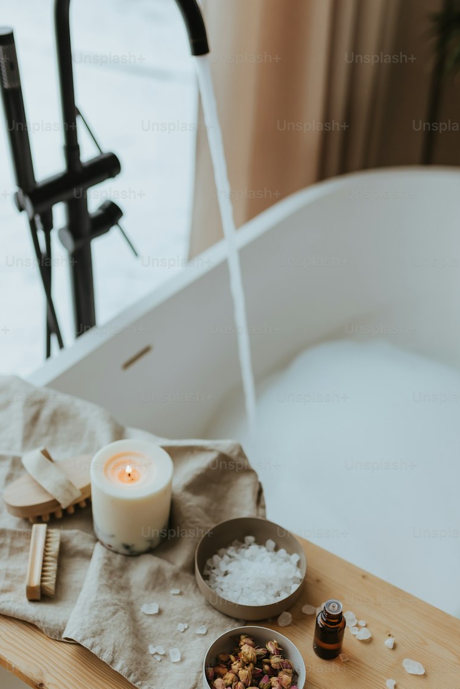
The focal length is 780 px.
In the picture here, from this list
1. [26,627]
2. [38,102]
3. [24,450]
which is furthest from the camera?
[38,102]

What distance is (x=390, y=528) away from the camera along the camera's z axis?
5.09ft

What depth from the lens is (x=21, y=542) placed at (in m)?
0.98

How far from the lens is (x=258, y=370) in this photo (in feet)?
6.58

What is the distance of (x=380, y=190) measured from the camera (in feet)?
6.90

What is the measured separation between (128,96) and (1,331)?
1.32 meters

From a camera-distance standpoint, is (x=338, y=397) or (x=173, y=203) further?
(x=173, y=203)

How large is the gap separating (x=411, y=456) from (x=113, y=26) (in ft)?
6.93

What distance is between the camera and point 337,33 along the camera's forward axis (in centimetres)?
233

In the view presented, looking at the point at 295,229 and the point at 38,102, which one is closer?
the point at 295,229

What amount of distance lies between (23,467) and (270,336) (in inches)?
41.3

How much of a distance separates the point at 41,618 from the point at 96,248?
86.8 inches

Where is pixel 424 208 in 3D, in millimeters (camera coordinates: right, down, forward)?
(520, -365, 2116)

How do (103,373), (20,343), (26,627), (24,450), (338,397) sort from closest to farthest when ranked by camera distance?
(26,627) < (24,450) < (103,373) < (338,397) < (20,343)

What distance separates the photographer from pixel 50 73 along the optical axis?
3.07m

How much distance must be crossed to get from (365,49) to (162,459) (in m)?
1.90

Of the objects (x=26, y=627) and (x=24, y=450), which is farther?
(x=24, y=450)

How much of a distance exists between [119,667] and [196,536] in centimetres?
22

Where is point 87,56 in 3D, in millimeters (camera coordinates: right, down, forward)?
(-525, -1063, 2876)

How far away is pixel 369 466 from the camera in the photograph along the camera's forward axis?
5.59 feet

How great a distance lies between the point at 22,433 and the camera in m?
1.12

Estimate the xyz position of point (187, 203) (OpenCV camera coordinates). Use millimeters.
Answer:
(-172, -574, 3174)

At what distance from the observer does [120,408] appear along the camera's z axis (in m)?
1.52
